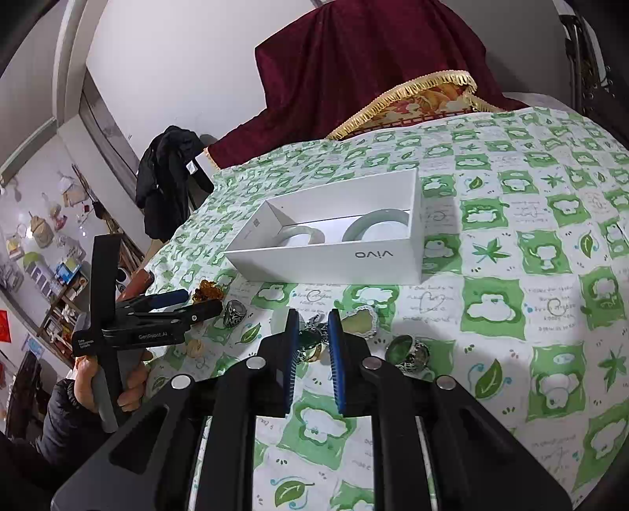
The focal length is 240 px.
How far is point (218, 319) from where the picture was taken? 23.8 cm
Taking the white box @ (326, 256) as the closer one, how much farther is point (459, 147)? 8.0 cm
please estimate depth for point (415, 220) 15.6 cm
How far back from the lens is the green-checked cloth @ (511, 275)? 12.4 cm
Tell me the distance from the viewpoint to the pale oval pendant @ (360, 320). 16.0 cm
Tell which is farther away: point (455, 260) or point (286, 131). point (286, 131)
Where along the depth axis is point (330, 175), counting from the camera? 37.2 cm
